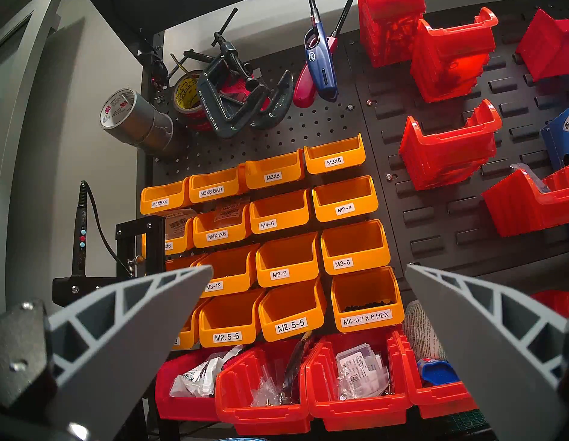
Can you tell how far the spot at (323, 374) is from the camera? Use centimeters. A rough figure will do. 32 centimeters.
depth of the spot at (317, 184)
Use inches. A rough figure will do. 20 inches.
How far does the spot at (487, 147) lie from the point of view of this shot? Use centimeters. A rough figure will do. 32 centimeters.
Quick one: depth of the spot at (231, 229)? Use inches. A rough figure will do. 18 inches.
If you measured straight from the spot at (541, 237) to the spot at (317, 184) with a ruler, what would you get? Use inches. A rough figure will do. 15 inches.
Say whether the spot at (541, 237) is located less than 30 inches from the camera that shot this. Yes.
